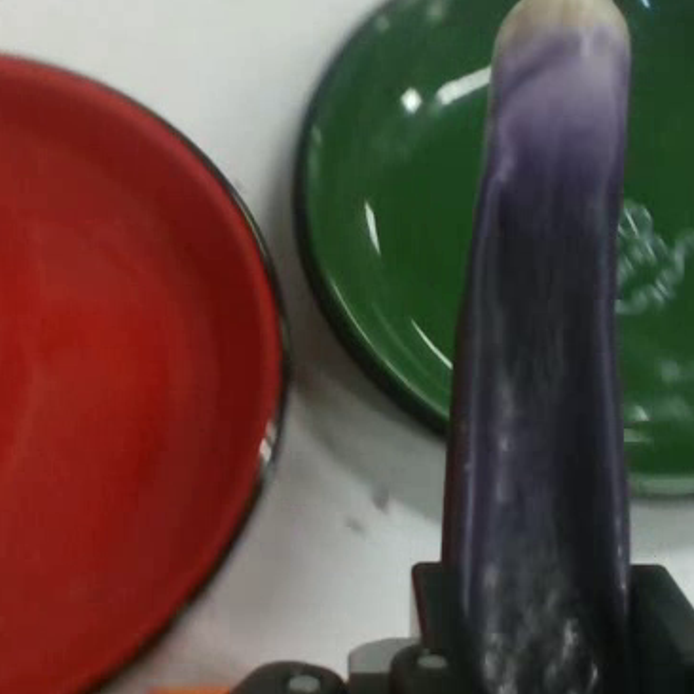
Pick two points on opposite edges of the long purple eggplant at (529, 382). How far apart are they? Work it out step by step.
True size ≈ 2.6 cm
Edges: (454, 384), (617, 381)
Size in pixels = √((617 - 454)² + (384 - 381)²) = 163 px
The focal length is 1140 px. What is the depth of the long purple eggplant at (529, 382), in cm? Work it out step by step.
Depth = focal length · true size / size in pixels = 1140 · 2.6 / 163 = 18.2 cm
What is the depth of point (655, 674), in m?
0.157
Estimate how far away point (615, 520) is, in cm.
17.8
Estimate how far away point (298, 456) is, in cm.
36.6
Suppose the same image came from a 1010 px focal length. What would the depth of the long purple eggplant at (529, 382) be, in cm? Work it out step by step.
Depth = focal length · true size / size in pixels = 1010 · 2.6 / 163 = 16.1 cm
